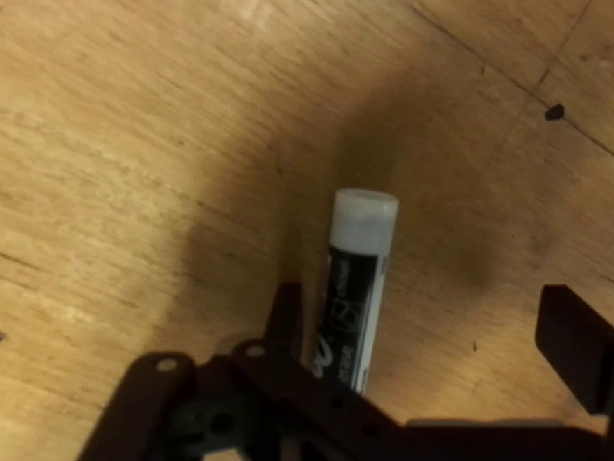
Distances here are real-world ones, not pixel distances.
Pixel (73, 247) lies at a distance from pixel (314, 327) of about 7.2 centimetres.
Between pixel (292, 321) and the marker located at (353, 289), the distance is 1.9 centimetres.
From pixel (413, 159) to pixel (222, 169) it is 5.6 centimetres.
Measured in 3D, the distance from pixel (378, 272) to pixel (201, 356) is 6.0 centimetres.
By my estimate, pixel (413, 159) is 15.2 centimetres from the camera.
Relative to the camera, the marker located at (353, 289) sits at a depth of 14.0 centimetres.
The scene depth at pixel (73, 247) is 14.2 centimetres.
